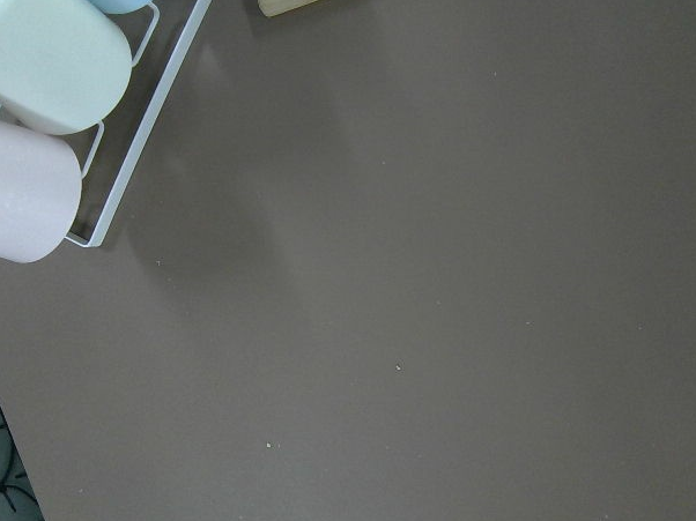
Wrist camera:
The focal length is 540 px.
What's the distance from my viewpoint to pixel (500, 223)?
Looks like 356 millimetres.
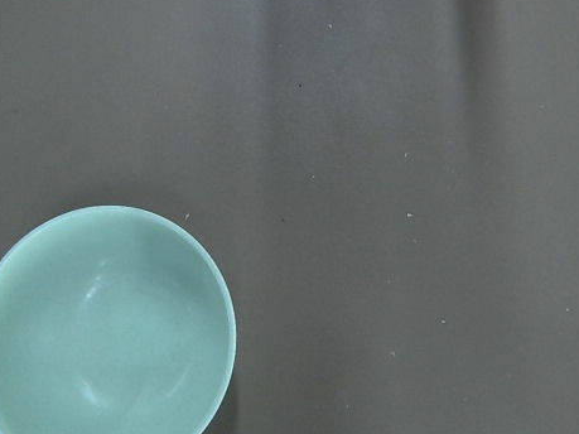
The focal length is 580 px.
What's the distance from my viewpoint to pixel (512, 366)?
Looks like 331 millimetres.
